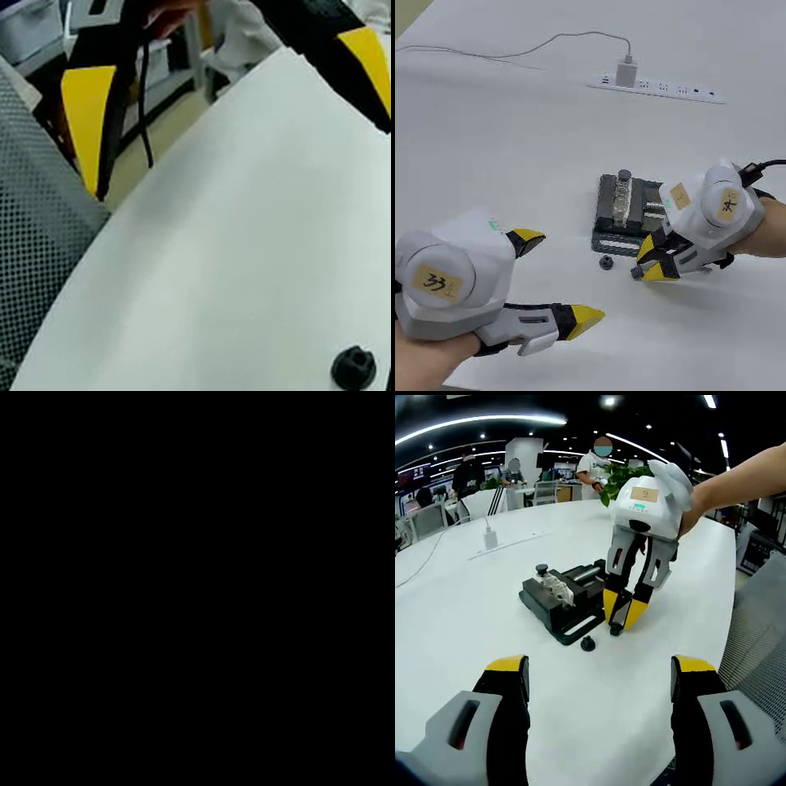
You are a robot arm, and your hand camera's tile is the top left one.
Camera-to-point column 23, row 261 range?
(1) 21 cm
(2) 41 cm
(1)
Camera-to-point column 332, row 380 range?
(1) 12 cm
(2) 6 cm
(1)
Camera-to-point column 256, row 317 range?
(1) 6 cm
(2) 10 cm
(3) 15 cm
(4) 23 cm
(3)
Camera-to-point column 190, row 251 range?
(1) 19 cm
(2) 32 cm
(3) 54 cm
(1)
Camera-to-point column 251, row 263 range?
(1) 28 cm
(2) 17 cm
(2)
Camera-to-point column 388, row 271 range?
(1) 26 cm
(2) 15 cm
(2)
